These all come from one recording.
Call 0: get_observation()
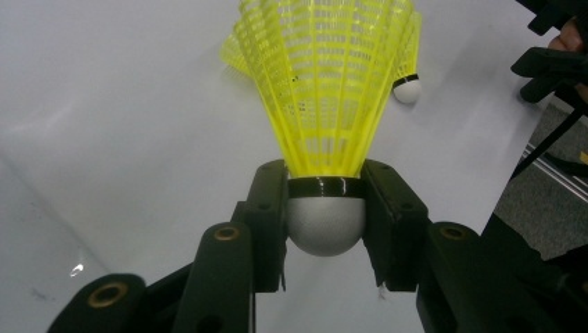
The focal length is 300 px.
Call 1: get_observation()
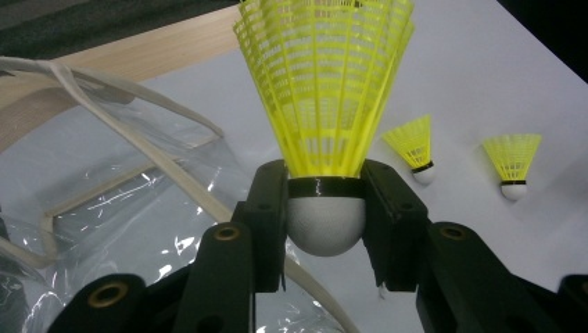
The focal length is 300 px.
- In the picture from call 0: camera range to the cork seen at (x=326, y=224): 0.09 m.
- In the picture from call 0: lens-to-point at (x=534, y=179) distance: 1.16 m.
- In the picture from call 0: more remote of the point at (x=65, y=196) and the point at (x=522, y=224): The point at (x=522, y=224).
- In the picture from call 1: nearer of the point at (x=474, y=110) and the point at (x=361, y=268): The point at (x=361, y=268).
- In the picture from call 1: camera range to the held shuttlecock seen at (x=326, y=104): 0.09 m.
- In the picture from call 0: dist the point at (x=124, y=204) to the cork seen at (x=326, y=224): 0.20 m.
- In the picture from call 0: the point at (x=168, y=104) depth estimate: 0.26 m.
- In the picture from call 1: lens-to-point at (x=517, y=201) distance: 0.39 m.
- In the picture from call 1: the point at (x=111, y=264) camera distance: 0.31 m.
